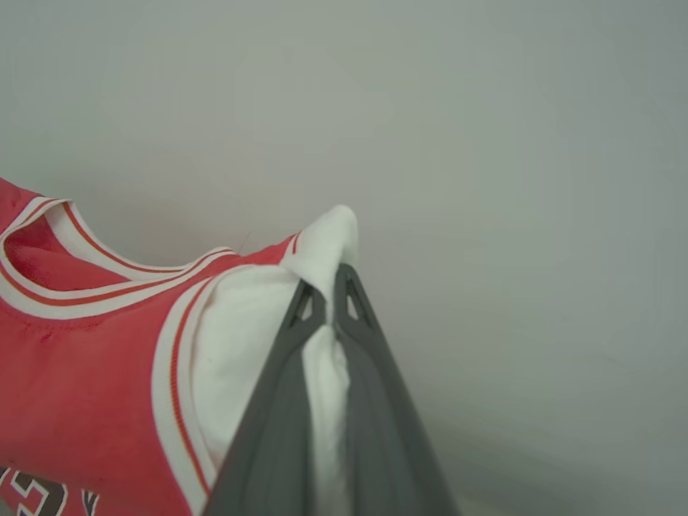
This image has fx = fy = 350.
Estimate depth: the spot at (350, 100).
24.6 centimeters
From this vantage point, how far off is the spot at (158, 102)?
27.3 centimeters
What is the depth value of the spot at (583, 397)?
35.3 centimeters
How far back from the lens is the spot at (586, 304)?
29.6 centimeters
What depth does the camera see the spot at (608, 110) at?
22.0 centimeters
